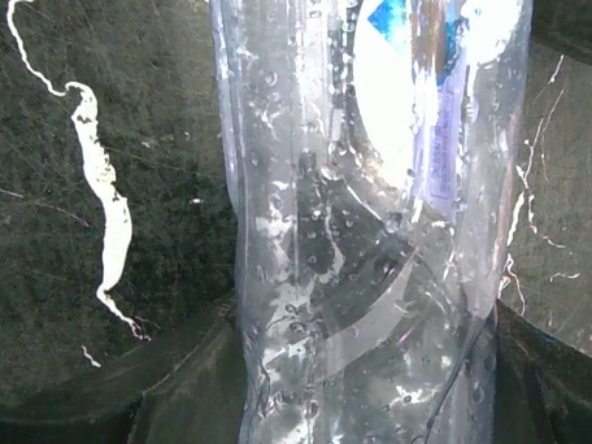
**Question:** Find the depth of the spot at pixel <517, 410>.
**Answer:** 85 mm, roughly.

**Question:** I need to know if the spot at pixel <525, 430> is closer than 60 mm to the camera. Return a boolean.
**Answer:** False

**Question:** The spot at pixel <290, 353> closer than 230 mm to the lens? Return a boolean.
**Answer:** True

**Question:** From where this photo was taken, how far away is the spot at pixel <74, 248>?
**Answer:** Close to 136 mm.

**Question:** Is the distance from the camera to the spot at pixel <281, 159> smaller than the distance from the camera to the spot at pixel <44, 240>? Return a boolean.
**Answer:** True

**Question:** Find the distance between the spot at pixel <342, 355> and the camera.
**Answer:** About 100 mm.

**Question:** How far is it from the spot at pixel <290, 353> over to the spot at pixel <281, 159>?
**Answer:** I'd say 35 mm.

